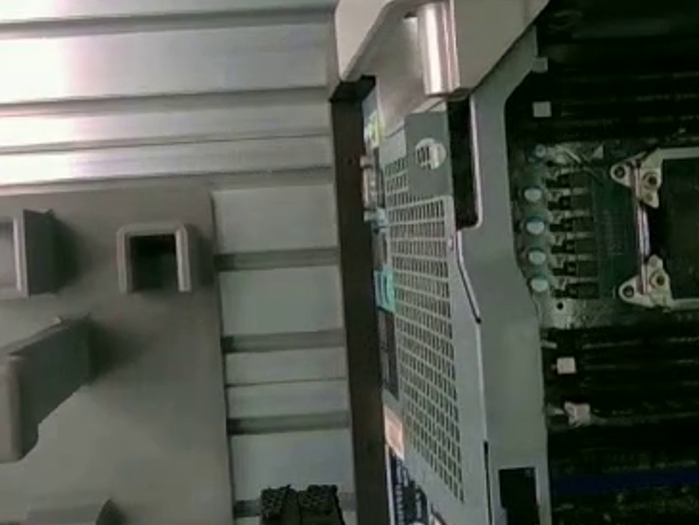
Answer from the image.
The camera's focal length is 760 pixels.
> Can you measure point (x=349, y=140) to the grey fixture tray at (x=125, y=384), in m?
0.156 metres or so.
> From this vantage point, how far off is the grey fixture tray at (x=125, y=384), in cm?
Maybe 35.6 centimetres.
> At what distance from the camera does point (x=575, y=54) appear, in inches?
I'd estimate 14.3 inches.
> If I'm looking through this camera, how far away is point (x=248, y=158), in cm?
Around 36.6 centimetres.
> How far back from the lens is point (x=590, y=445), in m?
Its depth is about 0.371 metres.
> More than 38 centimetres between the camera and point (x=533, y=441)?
no
